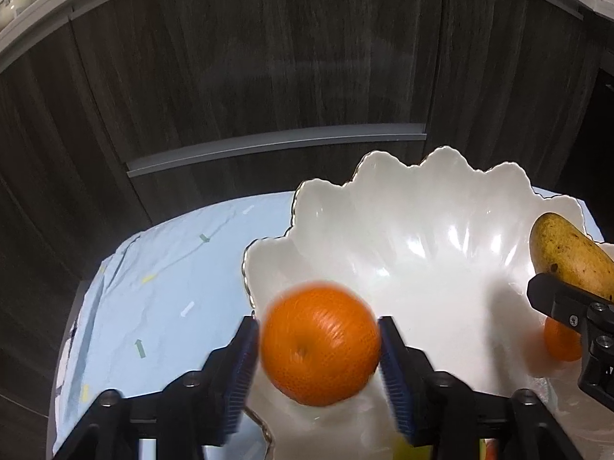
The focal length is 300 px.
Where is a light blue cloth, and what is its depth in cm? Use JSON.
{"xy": [169, 299], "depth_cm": 21.1}
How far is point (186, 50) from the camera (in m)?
0.337
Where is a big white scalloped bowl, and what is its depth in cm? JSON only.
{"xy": [431, 241], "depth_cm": 22.4}
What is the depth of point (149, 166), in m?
0.479
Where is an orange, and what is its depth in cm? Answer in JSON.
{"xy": [319, 341], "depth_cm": 9.0}
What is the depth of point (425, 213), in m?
0.221
